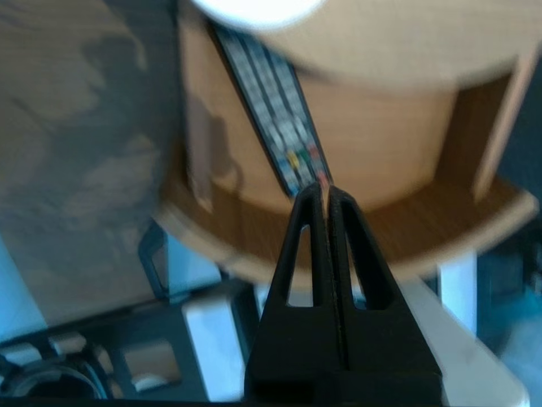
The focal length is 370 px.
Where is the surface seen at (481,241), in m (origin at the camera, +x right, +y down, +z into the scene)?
(0.191, 0.034, 0.320)

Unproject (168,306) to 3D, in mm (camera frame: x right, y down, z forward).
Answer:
(-117, 118, 429)

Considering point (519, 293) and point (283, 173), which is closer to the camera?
point (283, 173)

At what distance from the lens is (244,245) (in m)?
0.302

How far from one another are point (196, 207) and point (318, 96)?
0.154 meters

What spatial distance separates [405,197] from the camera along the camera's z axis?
0.402 m

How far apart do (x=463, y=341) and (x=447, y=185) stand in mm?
164

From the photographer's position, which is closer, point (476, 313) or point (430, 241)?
point (430, 241)

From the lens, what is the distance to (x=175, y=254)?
425mm

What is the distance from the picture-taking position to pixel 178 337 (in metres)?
0.437

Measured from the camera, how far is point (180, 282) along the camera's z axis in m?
0.438

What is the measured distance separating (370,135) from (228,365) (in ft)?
1.065

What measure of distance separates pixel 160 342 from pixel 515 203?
0.405 meters

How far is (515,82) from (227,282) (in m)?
0.359

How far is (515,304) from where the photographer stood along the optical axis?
0.505 meters

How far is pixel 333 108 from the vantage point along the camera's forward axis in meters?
0.349

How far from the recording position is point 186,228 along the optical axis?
26.5 cm

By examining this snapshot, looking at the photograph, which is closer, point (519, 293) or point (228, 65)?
point (228, 65)

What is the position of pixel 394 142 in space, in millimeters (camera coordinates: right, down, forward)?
(128, -63, 373)

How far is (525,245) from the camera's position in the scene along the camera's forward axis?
0.469 meters

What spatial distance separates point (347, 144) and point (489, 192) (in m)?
0.148
